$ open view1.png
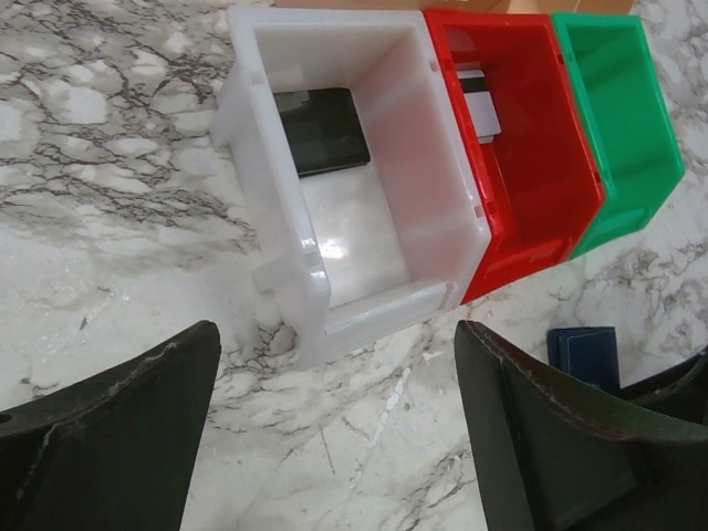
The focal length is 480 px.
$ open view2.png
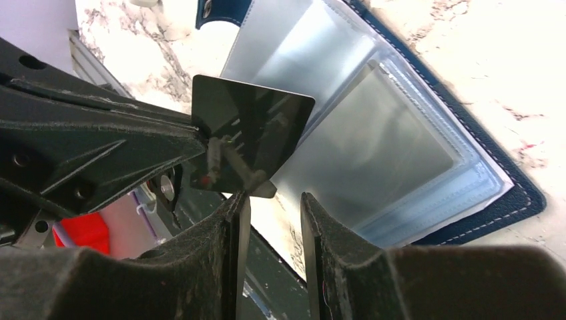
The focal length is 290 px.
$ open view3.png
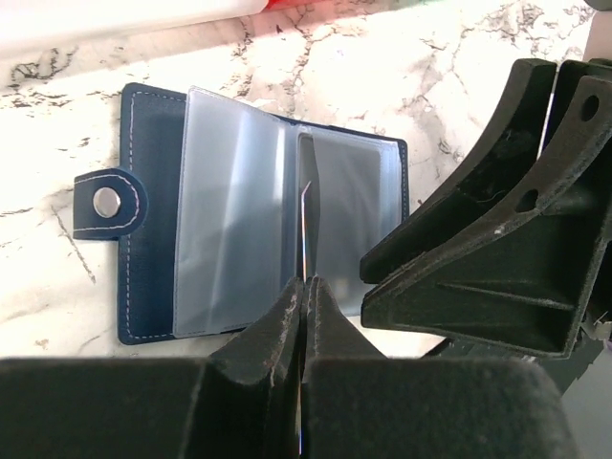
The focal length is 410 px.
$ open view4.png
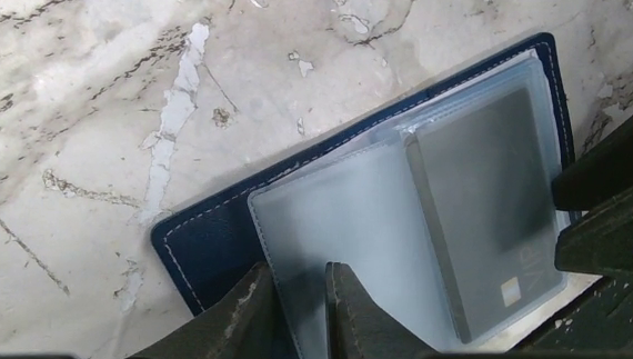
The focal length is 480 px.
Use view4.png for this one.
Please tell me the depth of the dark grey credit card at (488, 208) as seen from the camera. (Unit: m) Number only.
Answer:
0.181
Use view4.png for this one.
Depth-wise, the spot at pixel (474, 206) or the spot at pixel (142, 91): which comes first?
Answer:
spot at pixel (142, 91)
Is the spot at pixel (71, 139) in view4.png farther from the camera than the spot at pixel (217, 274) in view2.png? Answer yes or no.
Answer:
yes
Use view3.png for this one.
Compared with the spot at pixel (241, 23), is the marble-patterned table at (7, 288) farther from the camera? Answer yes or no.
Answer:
no
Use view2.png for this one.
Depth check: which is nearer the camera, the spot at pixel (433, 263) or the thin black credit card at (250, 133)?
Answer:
spot at pixel (433, 263)
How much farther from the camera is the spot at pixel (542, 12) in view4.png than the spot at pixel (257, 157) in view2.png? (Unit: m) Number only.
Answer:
0.030
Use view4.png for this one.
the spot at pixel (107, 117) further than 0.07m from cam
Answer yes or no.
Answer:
yes
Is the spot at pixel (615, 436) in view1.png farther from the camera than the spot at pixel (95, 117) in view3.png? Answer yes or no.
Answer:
no
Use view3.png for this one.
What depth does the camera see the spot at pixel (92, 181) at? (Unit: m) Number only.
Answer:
0.137
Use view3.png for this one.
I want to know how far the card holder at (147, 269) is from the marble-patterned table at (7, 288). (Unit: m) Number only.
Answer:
0.046
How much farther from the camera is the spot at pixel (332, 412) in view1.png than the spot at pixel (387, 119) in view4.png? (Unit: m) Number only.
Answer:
0.136
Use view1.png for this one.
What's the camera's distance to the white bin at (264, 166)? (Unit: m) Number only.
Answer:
0.239
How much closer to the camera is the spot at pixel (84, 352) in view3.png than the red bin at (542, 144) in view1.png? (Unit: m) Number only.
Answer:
0.201
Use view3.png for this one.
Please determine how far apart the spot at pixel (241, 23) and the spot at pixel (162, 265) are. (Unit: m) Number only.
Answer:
0.120
